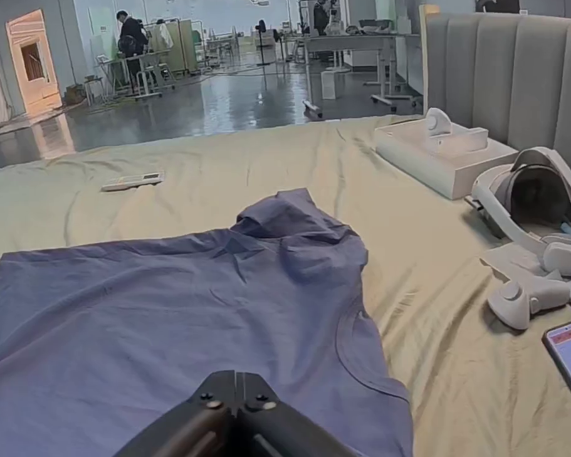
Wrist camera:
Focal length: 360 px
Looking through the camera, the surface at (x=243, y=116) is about 3.6 m away.
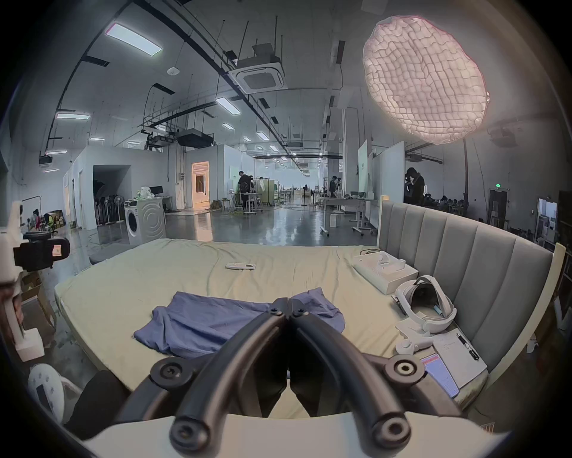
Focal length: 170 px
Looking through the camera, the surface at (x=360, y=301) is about 0.6 m away.
